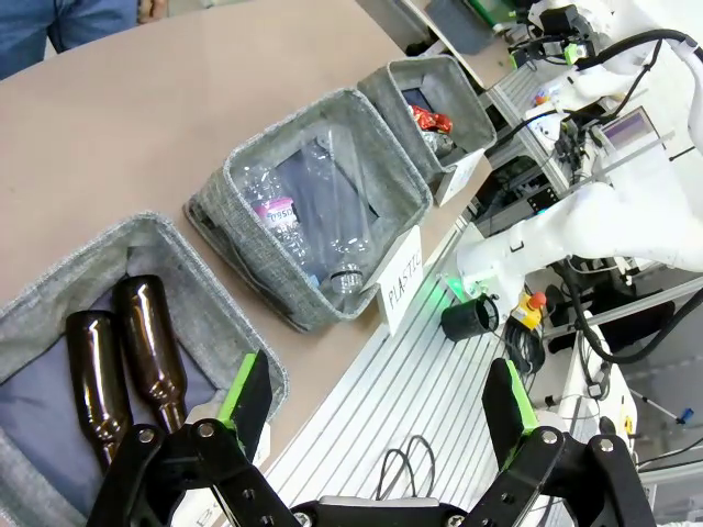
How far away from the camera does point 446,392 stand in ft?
2.624

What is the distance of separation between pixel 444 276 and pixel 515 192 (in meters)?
1.439

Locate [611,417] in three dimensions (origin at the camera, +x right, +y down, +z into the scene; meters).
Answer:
(0.820, 0.468, 1.008)

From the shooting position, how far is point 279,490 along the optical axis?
53.3 cm

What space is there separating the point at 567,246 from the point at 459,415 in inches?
16.53

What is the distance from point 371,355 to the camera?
716 millimetres

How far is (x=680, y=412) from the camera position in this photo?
2.159m

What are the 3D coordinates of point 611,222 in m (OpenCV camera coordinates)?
(0.467, -0.085, 0.608)

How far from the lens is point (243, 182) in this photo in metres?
0.477

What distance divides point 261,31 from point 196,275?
52.3 cm

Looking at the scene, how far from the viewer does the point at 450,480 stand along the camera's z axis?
2.386ft

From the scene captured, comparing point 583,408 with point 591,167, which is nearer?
point 583,408

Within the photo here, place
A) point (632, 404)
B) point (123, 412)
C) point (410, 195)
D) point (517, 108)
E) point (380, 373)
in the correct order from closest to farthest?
point (123, 412), point (410, 195), point (380, 373), point (632, 404), point (517, 108)

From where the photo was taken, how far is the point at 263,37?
62.5 centimetres

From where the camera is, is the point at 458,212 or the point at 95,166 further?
the point at 458,212

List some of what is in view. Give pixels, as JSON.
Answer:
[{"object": "CAN basket", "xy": [397, 82]}]

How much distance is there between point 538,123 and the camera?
1598mm

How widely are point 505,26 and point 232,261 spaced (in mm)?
1784
